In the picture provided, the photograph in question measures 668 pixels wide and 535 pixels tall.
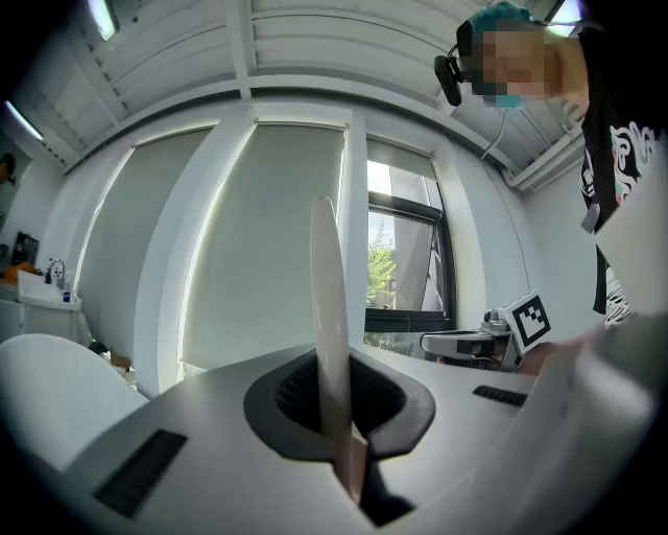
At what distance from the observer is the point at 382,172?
121.6 cm

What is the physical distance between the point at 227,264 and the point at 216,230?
0.236m

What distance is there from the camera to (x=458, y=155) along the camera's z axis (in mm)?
1095

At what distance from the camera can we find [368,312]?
92.9 centimetres

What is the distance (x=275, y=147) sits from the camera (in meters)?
0.992

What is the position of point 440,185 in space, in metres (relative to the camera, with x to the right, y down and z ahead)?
(0.977, -0.746, 1.199)

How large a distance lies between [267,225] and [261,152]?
652 mm

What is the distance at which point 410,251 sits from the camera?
4.006ft

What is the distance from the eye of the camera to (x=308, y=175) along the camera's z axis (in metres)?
0.970

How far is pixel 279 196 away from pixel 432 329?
135.1 centimetres

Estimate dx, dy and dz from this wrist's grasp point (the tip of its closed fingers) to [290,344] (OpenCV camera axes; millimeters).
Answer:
(-231, 341, 626)

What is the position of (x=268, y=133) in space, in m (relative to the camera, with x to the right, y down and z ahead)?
(-0.548, -1.109, 1.024)

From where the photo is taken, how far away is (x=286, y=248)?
0.840m

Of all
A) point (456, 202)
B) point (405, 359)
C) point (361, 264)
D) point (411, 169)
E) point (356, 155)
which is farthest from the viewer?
point (411, 169)

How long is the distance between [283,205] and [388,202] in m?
0.778

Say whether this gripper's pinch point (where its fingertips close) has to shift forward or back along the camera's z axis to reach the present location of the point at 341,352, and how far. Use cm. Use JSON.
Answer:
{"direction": "back", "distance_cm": 2.7}

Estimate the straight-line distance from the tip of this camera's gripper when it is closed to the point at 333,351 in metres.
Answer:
0.029

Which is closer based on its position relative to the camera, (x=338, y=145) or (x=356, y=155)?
(x=356, y=155)

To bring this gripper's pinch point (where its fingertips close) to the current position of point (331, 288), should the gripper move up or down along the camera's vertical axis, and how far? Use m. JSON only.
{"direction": "up", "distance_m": 0.039}

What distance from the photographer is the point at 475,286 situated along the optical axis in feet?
2.753

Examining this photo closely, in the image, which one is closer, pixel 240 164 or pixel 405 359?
pixel 405 359

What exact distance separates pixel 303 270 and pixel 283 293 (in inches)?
6.25

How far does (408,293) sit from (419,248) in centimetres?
39.3

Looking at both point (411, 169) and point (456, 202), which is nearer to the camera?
point (456, 202)

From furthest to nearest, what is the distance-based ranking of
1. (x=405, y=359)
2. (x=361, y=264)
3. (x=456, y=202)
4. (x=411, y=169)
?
(x=411, y=169) > (x=456, y=202) > (x=361, y=264) > (x=405, y=359)

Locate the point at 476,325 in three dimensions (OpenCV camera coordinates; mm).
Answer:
(911, 381, 778)

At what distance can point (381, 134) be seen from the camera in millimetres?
1156
